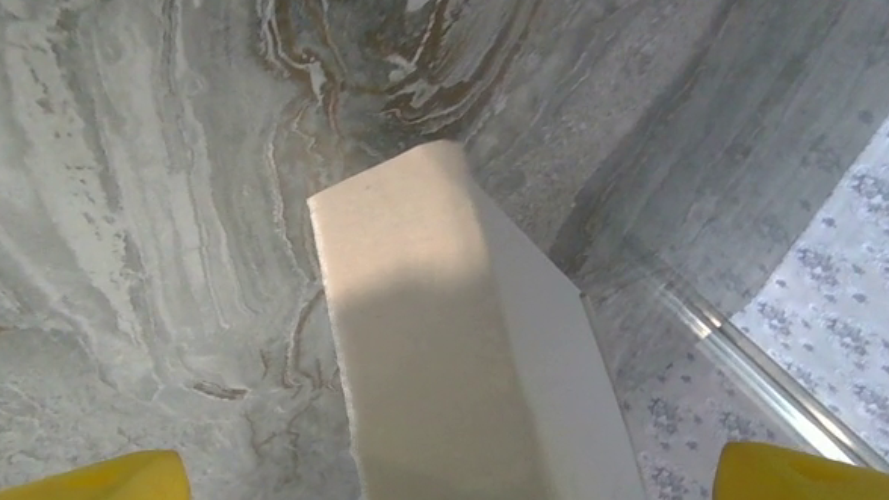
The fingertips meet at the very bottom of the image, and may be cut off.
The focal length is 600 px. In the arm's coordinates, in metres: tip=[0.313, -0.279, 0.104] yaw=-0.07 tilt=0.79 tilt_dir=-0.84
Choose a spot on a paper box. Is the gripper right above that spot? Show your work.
Paper box: at (477, 393)
Where the gripper would land: (446, 479)
Gap right in the image ≈ 0.009 m
Gap up in the image ≈ 0.010 m
Image right, in the arm's axes = (cos(yaw), sin(yaw)) = (cos(-0.07), sin(-0.07)) = (0.998, -0.070)
Image up, in the arm's axes = (-sin(yaw), cos(yaw)) = (0.070, 0.998)
Move = gap right × image right + gap up × image up = 0.009 × (0.998, -0.070) + 0.010 × (0.070, 0.998) = (0.010, 0.009) m
Goal = tip + move = (0.313, -0.279) + (0.010, 0.009) = (0.323, -0.270) m
Distance to move = √(0.010² + 0.009²) = 0.013 m
Lined up (within 0.02 m)? 0.013 < 0.02, so yes
